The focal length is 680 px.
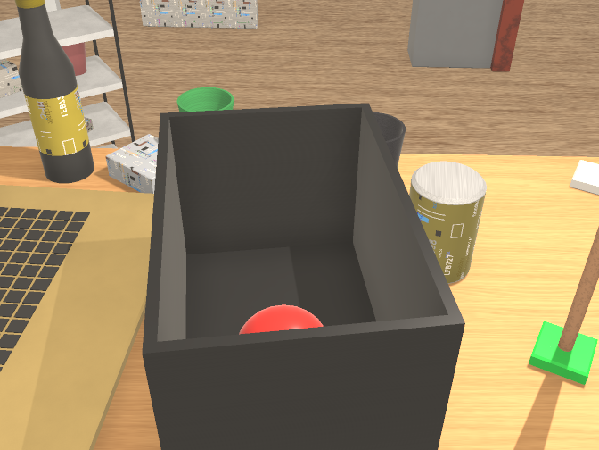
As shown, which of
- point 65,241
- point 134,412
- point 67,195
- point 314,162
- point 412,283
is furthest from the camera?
point 67,195

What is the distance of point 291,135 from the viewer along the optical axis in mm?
665

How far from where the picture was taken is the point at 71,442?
1.778 ft

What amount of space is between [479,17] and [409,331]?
259.3 cm

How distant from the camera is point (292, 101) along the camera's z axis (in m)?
2.638

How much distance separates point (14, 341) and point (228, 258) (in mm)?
223

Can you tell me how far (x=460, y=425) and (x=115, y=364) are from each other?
0.303 metres

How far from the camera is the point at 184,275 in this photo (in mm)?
680

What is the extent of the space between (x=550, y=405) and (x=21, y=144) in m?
1.573

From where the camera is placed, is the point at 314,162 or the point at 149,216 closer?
the point at 314,162

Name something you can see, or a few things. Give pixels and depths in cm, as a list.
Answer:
- laptop [22, 303]: 66.5 cm
- can [449, 212]: 64.5 cm
- bottle [53, 98]: 78.2 cm

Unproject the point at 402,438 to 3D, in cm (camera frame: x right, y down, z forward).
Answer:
(7.5, 15.6, 49.4)

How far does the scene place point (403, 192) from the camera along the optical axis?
0.542 m

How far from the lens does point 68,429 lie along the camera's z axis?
552mm

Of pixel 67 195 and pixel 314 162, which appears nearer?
pixel 314 162

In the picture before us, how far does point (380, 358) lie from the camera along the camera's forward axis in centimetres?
43.7

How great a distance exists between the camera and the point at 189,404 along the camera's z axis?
0.441 meters

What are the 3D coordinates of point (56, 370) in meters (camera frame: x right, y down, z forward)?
(-0.212, 0.126, 0.600)
